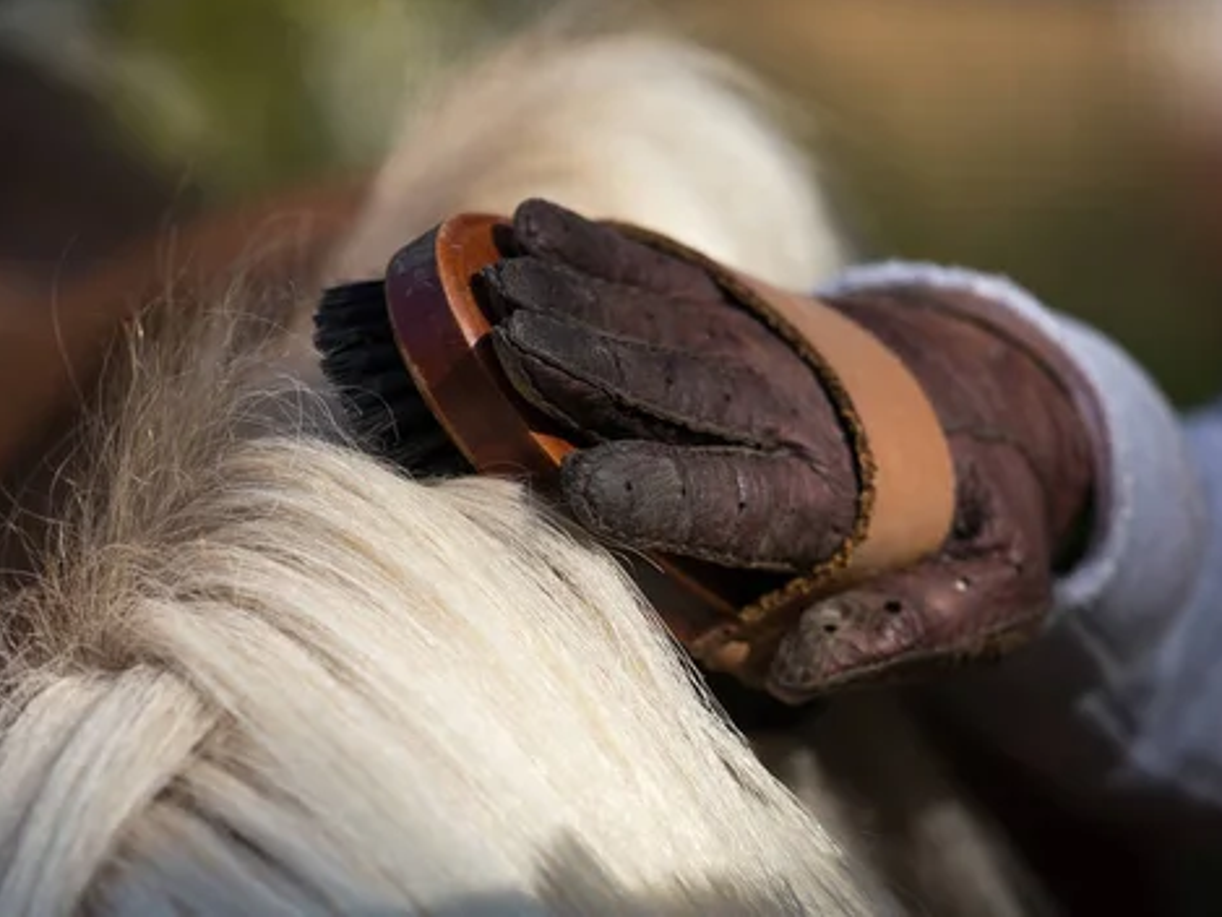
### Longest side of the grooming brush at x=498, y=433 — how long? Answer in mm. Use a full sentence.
Physically, the grooming brush at x=498, y=433 is about 168 mm in length.

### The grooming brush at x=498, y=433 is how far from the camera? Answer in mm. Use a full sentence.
The distance from the camera to the grooming brush at x=498, y=433 is 702 mm.

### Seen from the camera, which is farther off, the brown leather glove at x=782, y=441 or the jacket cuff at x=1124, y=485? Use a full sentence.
Between the brown leather glove at x=782, y=441 and the jacket cuff at x=1124, y=485, the greater distance from the camera belongs to the jacket cuff.

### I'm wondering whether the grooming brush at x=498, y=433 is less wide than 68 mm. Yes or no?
No.

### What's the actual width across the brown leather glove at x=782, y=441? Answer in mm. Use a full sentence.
The brown leather glove at x=782, y=441 measures 103 mm across.

